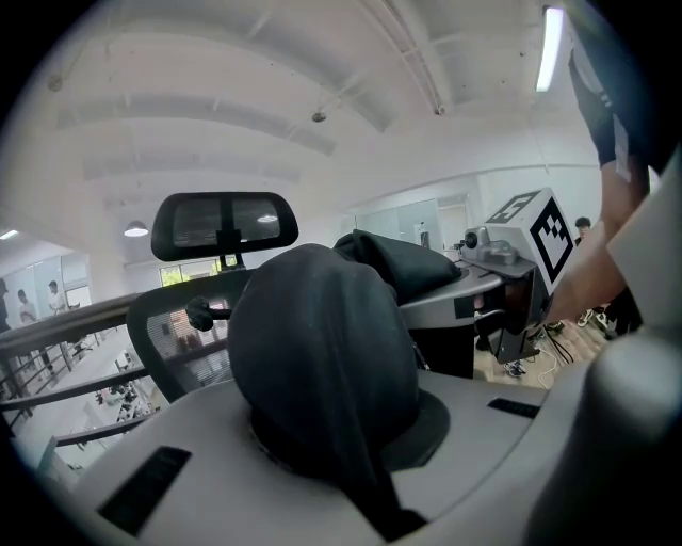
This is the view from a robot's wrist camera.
### What depth would a depth sensor at the camera report for point (325, 150)?
Approximately 3.52 m.

### What's the camera depth reading for point (335, 209)?
About 4.06 m from the camera.

### Is point (400, 236) nearer the camera than point (310, 166) is?
No

### what depth is point (383, 217) at
5.05 m or so.

